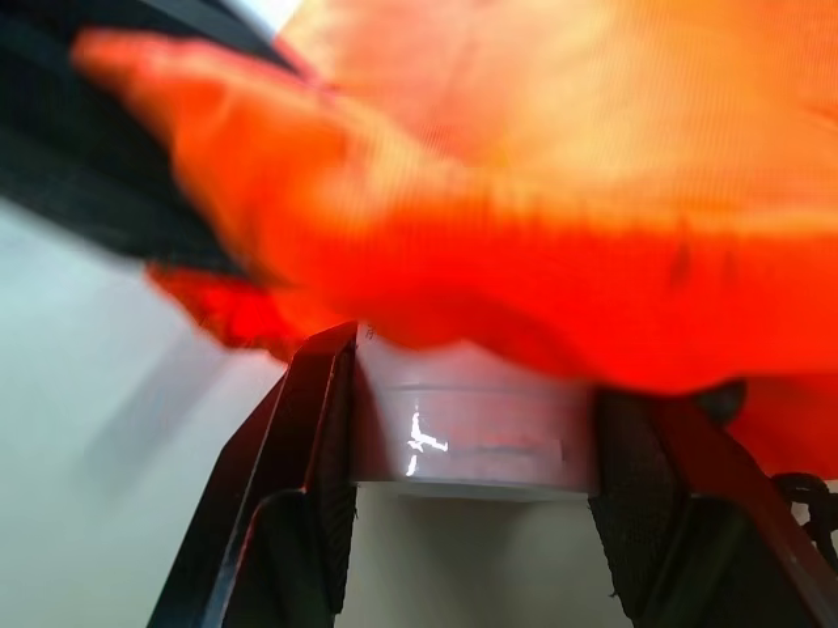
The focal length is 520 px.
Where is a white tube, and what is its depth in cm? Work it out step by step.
Pixel: (473, 438)
Edge pixels: (357, 404), (594, 448)
Span in pixels = sqrt((594 - 357)**2 + (448 - 404)**2) = 241 px
True span ~ 3.5 cm
Depth = focal length * true span / span in pixels = 520 * 3.5 / 241 = 7.6 cm
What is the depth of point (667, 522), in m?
0.061
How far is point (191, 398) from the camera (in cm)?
12.5
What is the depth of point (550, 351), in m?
0.071
